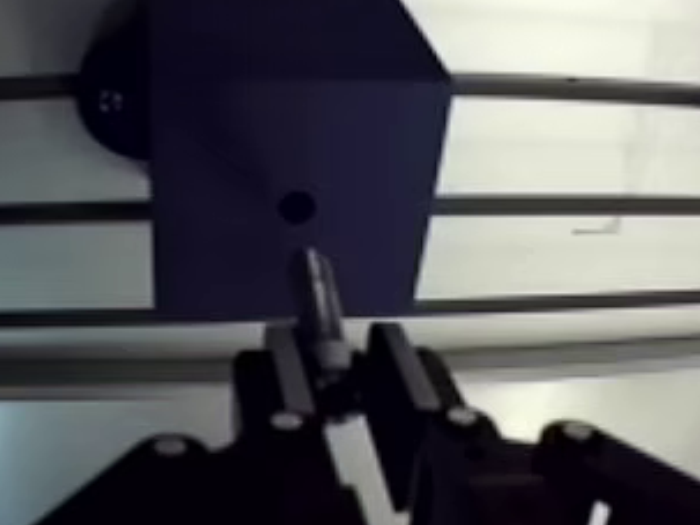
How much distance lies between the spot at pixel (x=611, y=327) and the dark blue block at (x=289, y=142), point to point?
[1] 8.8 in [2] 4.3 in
[1]
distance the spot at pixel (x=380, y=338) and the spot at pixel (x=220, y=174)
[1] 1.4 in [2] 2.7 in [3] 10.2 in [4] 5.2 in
[2]
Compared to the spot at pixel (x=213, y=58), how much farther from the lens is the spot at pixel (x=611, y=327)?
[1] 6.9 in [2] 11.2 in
[1]
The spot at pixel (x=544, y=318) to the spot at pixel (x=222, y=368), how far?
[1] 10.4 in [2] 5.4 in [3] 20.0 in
[2]
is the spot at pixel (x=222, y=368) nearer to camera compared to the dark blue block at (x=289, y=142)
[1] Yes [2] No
[2]
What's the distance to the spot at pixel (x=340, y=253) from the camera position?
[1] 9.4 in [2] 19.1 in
[1]
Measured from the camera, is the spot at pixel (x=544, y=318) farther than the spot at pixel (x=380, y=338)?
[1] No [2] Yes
[2]
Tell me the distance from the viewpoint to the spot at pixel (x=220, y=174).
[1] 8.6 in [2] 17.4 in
[1]
